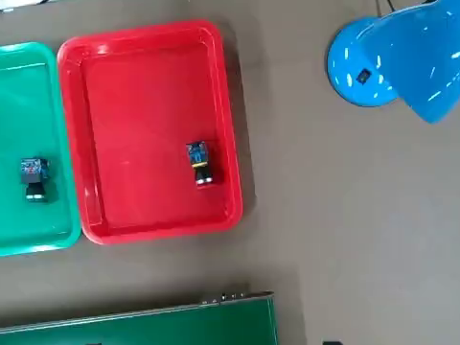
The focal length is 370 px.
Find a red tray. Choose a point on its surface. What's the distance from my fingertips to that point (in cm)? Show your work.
Where the fingertips would meet: at (216, 344), depth ≈ 15.6 cm
Red tray: at (145, 88), depth ≈ 60.9 cm
Ahead = object depth - fingertip depth = 60.9 - 15.6 = 45.3 cm
Right of the fingertips ≈ -14.3 cm
Down from the fingertips ≈ -26.2 cm
Distance = √(ahead² + right² + down²) = √(45.3² + (-14.3)² + (-26.2)²) = 54.2 cm
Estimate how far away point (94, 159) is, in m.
0.62
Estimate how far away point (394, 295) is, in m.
0.62
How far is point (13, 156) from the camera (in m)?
0.62
